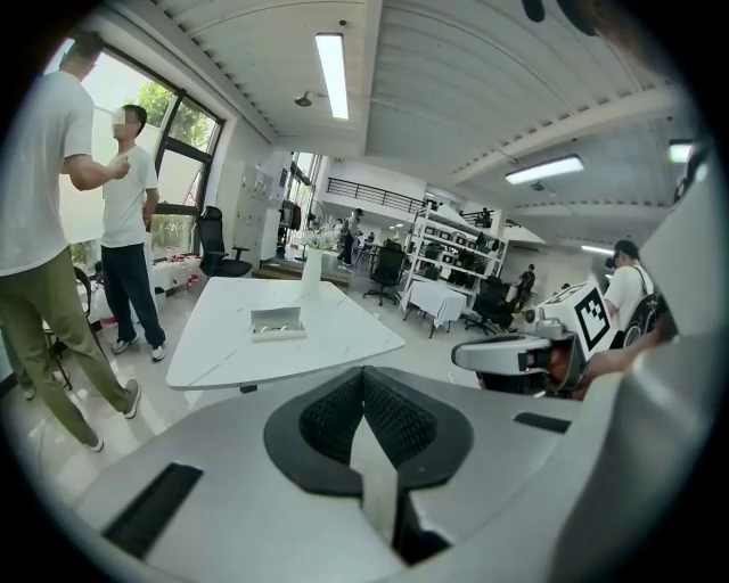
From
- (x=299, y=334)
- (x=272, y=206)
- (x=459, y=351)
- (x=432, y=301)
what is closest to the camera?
(x=459, y=351)

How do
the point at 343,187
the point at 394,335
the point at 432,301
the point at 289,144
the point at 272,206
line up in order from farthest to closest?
the point at 343,187 → the point at 272,206 → the point at 289,144 → the point at 432,301 → the point at 394,335

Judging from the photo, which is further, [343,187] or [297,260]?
[343,187]

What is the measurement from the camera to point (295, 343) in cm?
47.2

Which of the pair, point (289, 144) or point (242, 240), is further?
point (289, 144)

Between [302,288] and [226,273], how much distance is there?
1528 mm

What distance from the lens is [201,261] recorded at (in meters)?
1.559

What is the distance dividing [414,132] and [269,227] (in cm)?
312.2

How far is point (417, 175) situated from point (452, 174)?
2.561 feet

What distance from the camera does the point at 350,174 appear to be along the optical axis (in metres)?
4.500

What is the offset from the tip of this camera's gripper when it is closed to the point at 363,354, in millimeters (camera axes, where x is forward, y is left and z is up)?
(385, -3, -155)

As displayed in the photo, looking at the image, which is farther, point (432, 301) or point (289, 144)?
point (289, 144)

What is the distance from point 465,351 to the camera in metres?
0.166

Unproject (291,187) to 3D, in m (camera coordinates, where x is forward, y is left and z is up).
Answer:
(4.916, 2.254, 3.206)

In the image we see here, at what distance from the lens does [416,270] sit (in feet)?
10.859

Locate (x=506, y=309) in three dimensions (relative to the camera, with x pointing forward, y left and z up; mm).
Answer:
(2985, -3101, -502)

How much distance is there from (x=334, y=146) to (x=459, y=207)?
4810 mm

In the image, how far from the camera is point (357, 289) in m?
3.682

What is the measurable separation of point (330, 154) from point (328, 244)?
3.280 metres

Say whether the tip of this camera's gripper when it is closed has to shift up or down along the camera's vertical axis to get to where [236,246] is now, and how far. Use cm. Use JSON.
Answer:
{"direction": "up", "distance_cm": 65.0}

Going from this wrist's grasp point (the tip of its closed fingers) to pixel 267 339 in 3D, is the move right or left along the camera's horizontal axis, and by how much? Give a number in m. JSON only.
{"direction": "left", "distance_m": 0.276}

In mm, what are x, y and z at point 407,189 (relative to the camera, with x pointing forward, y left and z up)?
(4579, -1380, 2839)

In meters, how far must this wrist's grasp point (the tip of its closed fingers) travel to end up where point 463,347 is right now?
0.124

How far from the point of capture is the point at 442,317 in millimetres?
2152

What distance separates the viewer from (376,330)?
65.4 centimetres

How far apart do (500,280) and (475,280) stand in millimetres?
783

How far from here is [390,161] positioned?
118.34 inches
